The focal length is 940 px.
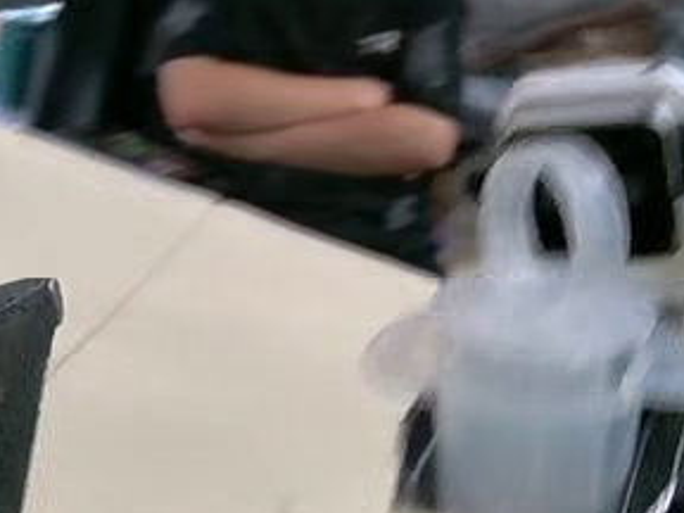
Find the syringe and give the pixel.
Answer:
[535,454]

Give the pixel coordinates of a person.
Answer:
[319,1]

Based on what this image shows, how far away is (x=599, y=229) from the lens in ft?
0.762

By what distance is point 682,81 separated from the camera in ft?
0.745

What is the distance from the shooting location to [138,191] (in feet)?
2.409

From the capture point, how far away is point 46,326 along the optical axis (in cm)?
9.7

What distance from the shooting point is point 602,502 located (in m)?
0.181

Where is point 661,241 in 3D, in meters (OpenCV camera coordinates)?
(0.079, -0.004, 0.237)

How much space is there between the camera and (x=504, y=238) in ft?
0.788

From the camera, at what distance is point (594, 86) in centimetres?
23.4

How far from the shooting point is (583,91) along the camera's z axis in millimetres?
234

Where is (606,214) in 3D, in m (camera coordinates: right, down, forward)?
(0.064, -0.010, 0.231)
